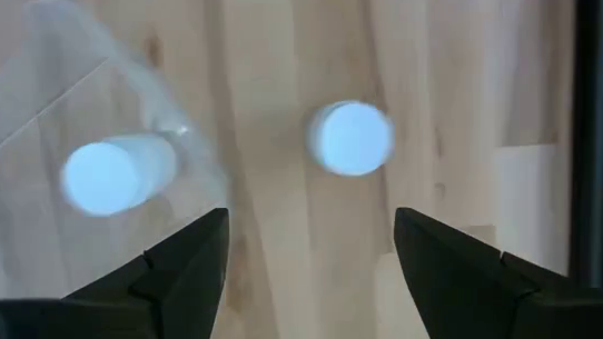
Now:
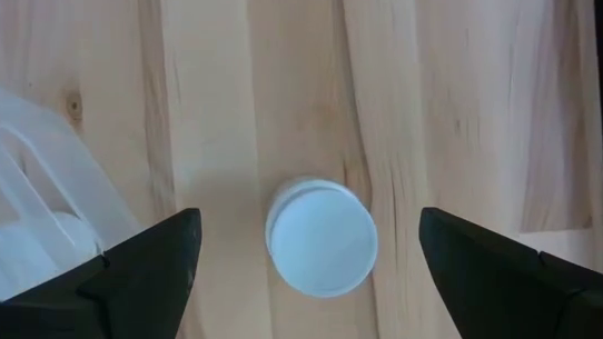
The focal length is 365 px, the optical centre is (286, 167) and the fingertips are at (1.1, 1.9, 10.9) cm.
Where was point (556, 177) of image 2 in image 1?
[531, 102]
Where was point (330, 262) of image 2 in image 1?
[358, 150]
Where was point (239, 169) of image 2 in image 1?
[283, 100]
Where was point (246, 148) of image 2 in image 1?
[288, 85]
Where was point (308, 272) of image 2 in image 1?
[343, 157]
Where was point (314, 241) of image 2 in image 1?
[346, 137]
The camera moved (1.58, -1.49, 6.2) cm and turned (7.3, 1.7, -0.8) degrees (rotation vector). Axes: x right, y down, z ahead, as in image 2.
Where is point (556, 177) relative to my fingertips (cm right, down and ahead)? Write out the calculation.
Same point in image 1: (531, 102)
Lens distortion: small
Without the rotation = (531, 102) rotated by (-7.3, -1.7, 0.8) degrees = (513, 153)
Parallax in x = 513 - 556 = -43 px
Pixels from centre = 513 - 286 = 227 px
Depth = (focal length · move right - pixels from centre · move ahead) / parallax = (365 · 1.58 - 227 · 6.2) / (-43) = (576.7 - 1407.4) / (-43) = -830.7 / (-43) = 19.3 cm
Right of the camera ≈ 14.5 cm
Down from the camera ≈ 0.6 cm
From the fingertips = (right, down, depth) - fingertips = (14.5, 0.6, 19.3) - (1.1, 1.9, 10.9) = (13.4, -1.3, 8.4) cm
Would the fingertips close on that exact spot? no
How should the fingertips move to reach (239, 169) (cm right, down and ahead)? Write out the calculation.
Same point in image 1: (283, 100)
Lens distortion: small
Without the rotation = (283, 100) rotated by (-7.3, -1.7, 0.8) degrees = (273, 147)
Parallax in x = 273 - 239 = 34 px
Pixels from centre = 273 - 286 = -13 px
Depth = (focal length · move right - pixels from centre · move ahead) / parallax = (365 · 1.58 - (-13) · 6.2) / 34 = (576.7 - (-80.6)) / 34 = 657.3 / 34 = 19.3 cm
Right of the camera = (x - centre x) · depth / focal length = (239 - 286) · 19.3 / 365 = -2.5 cm
Down from the camera = (y - centre y) · depth / focal length = (169 - 167) · 19.3 / 365 = 0.1 cm
From the fingertips = (right, down, depth) - fingertips = (-2.5, 0.1, 19.3) - (1.1, 1.9, 10.9) = (-3.6, -1.8, 8.4) cm
Would the fingertips close on that exact spot? no
